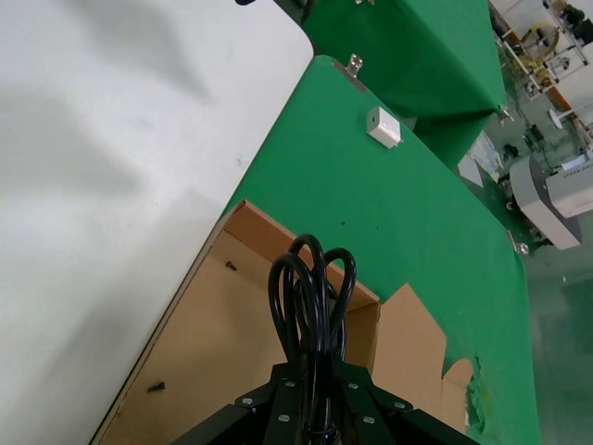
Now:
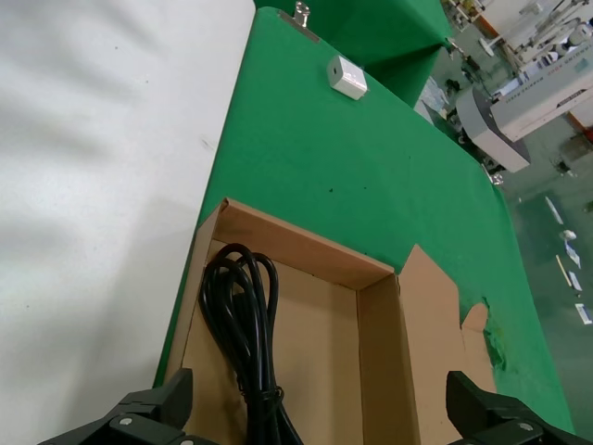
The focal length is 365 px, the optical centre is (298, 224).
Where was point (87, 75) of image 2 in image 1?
[158, 91]
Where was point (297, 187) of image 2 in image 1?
[312, 213]
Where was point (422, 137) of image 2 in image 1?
[448, 193]
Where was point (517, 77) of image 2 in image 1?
[584, 154]
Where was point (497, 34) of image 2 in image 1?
[569, 108]
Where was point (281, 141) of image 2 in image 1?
[307, 171]
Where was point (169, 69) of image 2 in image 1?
[224, 95]
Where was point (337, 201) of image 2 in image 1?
[346, 233]
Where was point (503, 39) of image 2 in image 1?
[575, 113]
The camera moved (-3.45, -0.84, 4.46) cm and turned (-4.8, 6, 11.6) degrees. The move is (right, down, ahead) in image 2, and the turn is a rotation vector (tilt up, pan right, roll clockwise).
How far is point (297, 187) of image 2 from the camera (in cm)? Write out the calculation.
Match in image 1: (312, 213)
Lens distortion: small
With the camera's turn undone = (312, 213) rotated by (4.8, -6, -11.6) degrees = (268, 184)
Disparity in x = 268 - 297 = -29 px
Pixels from centre = 268 - 298 = -30 px
Depth = (focal length · move right - pixels from centre · move ahead) / disparity = (365 · (-3.45) - (-30) · 4.46) / (-29) = (-1259.25 - (-133.8)) / (-29) = -1125.45 / (-29) = 38.8 cm
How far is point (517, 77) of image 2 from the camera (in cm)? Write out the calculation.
Match in image 1: (584, 154)
Lens distortion: small
With the camera's turn undone = (584, 154) rotated by (4.8, -6, -11.6) degrees = (512, 78)
Disparity in x = 512 - 517 = -5 px, too small to triangulate
Estimated depth ≈ 479.0 cm
